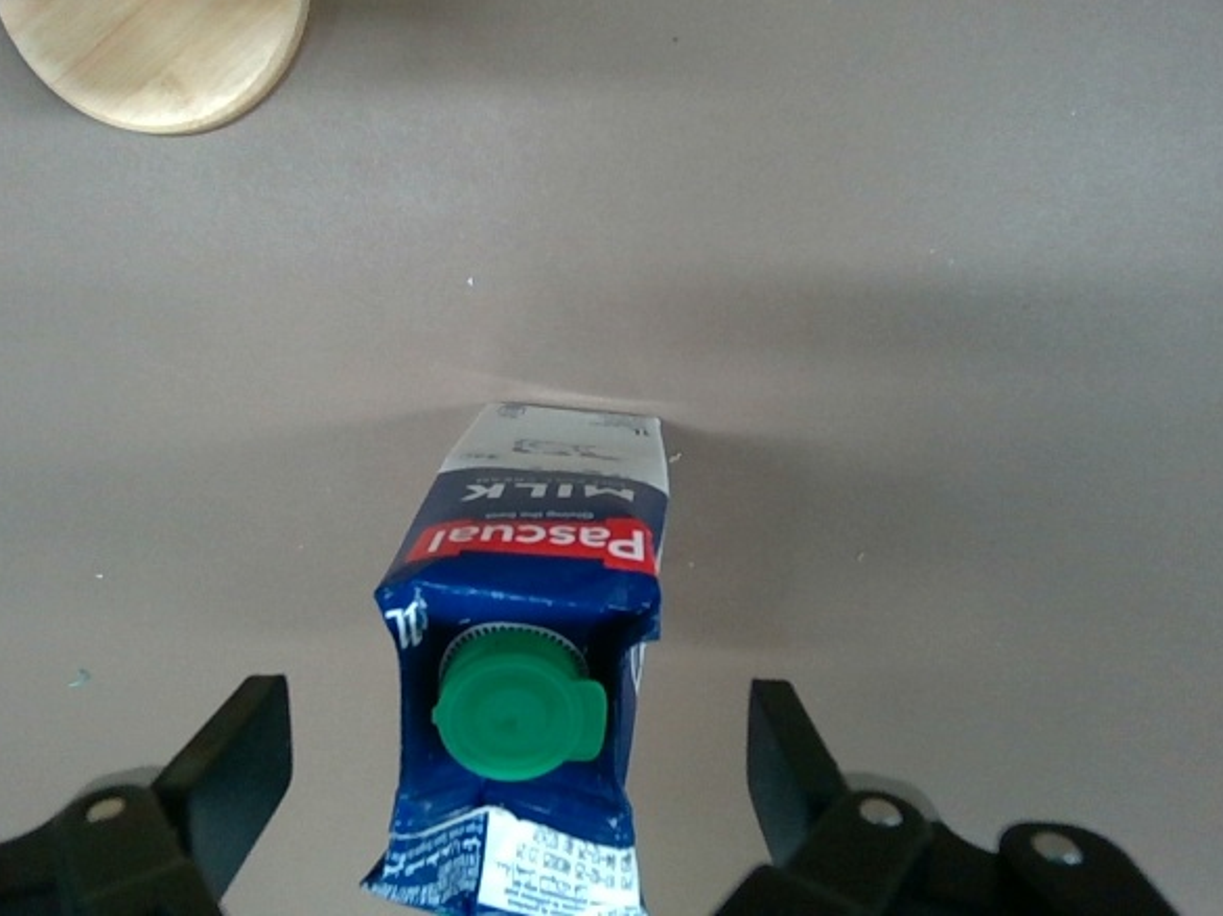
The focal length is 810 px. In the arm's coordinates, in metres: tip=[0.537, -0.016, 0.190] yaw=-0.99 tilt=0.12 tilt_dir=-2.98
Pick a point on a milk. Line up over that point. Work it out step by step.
Milk: at (519, 687)
Spot straight below the gripper: (519, 724)
Gap right in the image ≈ 0.000 m
Gap up in the image ≈ 0.008 m
Image right, in the arm's axes = (cos(yaw), sin(yaw)) = (cos(-0.99), sin(-0.99)) = (0.549, -0.836)
Image up, in the arm's axes = (-sin(yaw), cos(yaw)) = (0.836, 0.549)
Move = gap right · image right + gap up · image up = 0.000 · (0.549, -0.836) + 0.008 · (0.836, 0.549) = (0.007, 0.004) m
New position = tip + move = (0.537, -0.016) + (0.007, 0.004) = (0.544, -0.012) m
Length of the move = √(0.007² + 0.004²) = 0.008 m
Already lined up (within 0.02 m)? 0.008 < 0.02, so yes
